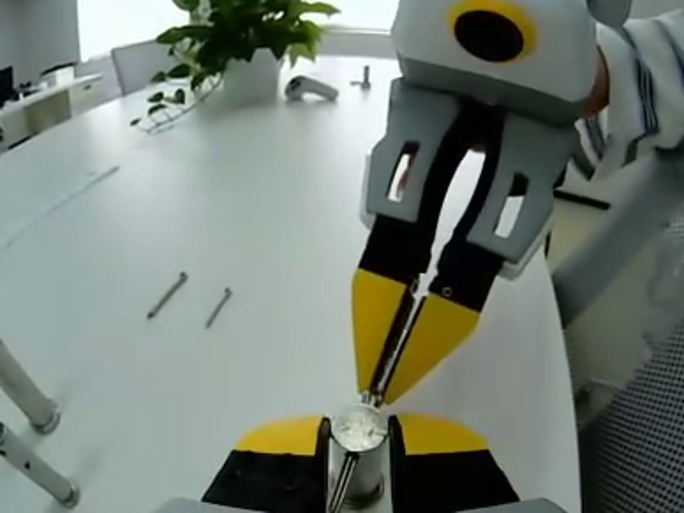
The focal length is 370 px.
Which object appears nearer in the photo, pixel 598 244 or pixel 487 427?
pixel 487 427

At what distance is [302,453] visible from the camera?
0.085 metres

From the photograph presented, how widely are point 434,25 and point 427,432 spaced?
0.124 m

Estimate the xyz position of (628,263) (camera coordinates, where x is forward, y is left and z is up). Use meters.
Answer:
(0.224, -0.220, -0.006)

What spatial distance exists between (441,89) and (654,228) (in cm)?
20.6

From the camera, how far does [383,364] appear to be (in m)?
0.135

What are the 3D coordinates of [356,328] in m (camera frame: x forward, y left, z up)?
(0.138, -0.006, -0.027)

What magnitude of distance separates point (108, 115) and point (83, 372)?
903mm

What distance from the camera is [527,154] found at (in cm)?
12.7

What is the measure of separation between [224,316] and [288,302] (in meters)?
0.046

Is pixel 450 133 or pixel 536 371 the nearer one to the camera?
pixel 450 133

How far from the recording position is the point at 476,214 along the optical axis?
131mm

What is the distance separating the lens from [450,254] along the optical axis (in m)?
0.130

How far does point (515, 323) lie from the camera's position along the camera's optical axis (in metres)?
0.241

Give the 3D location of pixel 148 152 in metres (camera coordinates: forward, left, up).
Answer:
(0.531, 0.316, 0.168)

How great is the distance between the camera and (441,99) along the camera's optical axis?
5.48 inches

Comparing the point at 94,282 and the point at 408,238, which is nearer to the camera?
the point at 408,238

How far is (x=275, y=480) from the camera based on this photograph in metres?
0.071

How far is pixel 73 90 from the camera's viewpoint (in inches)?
87.84

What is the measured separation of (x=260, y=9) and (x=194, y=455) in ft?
2.680

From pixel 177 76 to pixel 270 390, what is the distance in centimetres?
70.6

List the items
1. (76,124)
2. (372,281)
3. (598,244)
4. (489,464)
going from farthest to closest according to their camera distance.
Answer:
1. (76,124)
2. (598,244)
3. (372,281)
4. (489,464)

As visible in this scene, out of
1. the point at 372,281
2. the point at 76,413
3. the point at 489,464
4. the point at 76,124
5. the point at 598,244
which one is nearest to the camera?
the point at 489,464
